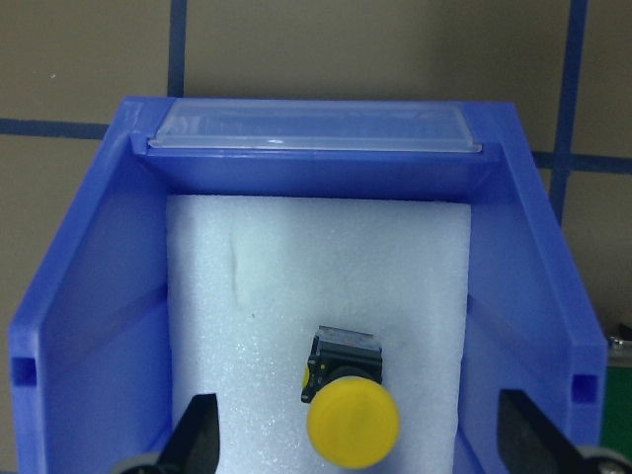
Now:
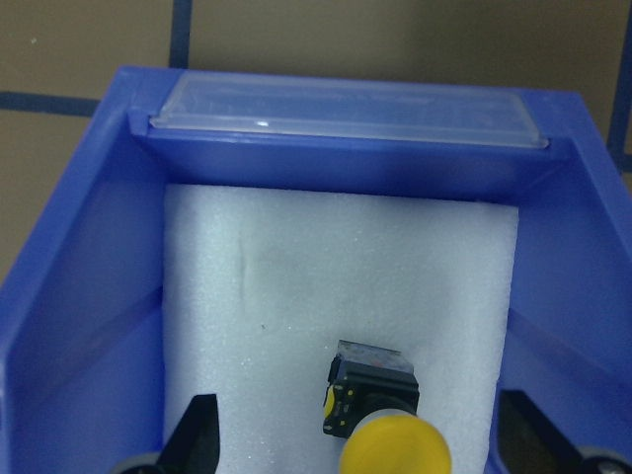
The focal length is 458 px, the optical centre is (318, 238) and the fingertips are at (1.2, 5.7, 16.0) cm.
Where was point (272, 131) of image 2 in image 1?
[251, 147]
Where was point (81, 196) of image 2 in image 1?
[92, 207]
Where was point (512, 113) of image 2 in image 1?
[452, 123]
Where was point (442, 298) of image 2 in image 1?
[408, 287]
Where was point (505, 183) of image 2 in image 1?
[455, 184]
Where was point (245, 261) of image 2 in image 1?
[236, 259]
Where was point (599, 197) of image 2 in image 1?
[522, 195]
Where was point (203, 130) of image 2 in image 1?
[194, 148]
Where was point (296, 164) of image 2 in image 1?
[274, 174]
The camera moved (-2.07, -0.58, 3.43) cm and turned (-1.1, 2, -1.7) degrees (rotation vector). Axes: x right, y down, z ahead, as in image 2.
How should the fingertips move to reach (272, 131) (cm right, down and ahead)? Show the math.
In image 1: (251, 147)
Lens distortion: small
With the camera's turn undone = (251, 147) rotated by (1.1, -2, 1.7) degrees = (237, 135)
Disparity in x = 237 − 272 = -35 px
Pixels from centre = 237 − 318 = -81 px
Depth = (focal length × move right − pixels from centre × move ahead) ÷ disparity = (458 × (-2.07) − (-81) × 3.43) ÷ (-35) = (-948.06 − (-277.83)) ÷ (-35) = -670.23 ÷ (-35) = 19.1 cm
Right of the camera = (x − centre x) × depth ÷ focal length = (272 − 318) × 19.1 ÷ 458 = -1.9 cm
Down from the camera = (y − centre y) × depth ÷ focal length = (131 − 238) × 19.1 ÷ 458 = -4.5 cm
Offset = (right, down, depth) − fingertips = (-1.9, -4.5, 19.1) − (1.2, 5.7, 16.0) = (-3.1, -10.2, 3.1) cm
Would closing now pinch that exact spot? no
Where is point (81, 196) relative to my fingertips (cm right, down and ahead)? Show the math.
In image 1: (92, 207)
Lens distortion: small
With the camera's turn undone = (92, 207) rotated by (1.1, -2, 1.7) degrees = (73, 190)
Disparity in x = 73 − 81 = -8 px, too small to triangulate
Depth ≈ 15.2 cm
Right of the camera = (x − centre x) × depth ÷ focal length = (81 − 318) × 15.2 ÷ 458 = -7.9 cm
Down from the camera = (y − centre y) × depth ÷ focal length = (196 − 238) × 15.2 ÷ 458 = -1.4 cm
Offset = (right, down, depth) − fingertips = (-7.9, -1.4, 15.2) − (1.2, 5.7, 16.0) = (-9.1, -7.1, -0.8) cm
Would closing now pinch that exact spot? no
